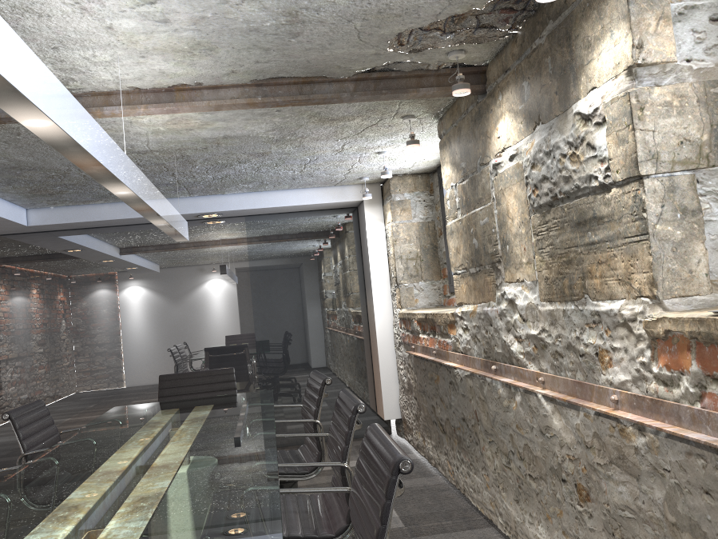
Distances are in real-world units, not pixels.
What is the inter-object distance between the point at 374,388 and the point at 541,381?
3.64 metres

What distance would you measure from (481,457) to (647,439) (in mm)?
1738

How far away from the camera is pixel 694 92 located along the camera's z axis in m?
1.94

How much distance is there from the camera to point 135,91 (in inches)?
116

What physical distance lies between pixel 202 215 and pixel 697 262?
452 centimetres

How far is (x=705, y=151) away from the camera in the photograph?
1.95 meters

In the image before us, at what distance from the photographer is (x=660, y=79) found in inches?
76.8

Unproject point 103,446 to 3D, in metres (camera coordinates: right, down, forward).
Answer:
(-1.00, 0.69, 2.75)

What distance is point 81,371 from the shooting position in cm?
592

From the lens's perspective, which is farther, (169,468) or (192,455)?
(192,455)

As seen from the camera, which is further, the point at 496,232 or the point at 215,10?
the point at 496,232

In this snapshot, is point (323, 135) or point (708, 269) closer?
point (708, 269)

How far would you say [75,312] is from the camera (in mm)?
5939

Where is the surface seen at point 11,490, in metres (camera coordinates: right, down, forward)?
(-1.05, 0.67, 2.13)

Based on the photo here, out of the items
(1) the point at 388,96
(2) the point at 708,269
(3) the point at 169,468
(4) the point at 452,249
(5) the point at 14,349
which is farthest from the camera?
(5) the point at 14,349

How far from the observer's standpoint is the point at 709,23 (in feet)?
6.44

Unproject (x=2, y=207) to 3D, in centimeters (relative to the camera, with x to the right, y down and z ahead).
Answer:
(-256, -44, 503)

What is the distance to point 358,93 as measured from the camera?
306 centimetres

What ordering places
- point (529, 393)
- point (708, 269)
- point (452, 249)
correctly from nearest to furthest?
1. point (708, 269)
2. point (529, 393)
3. point (452, 249)

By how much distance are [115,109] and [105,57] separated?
1.25 ft

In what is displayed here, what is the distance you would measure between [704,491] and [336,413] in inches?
54.5

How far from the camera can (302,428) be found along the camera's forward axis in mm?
6103

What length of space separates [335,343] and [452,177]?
276 centimetres
